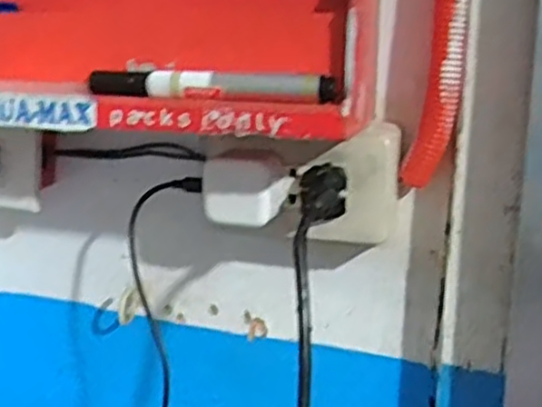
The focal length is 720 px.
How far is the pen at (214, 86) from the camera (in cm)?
39.3
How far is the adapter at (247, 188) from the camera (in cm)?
45.5
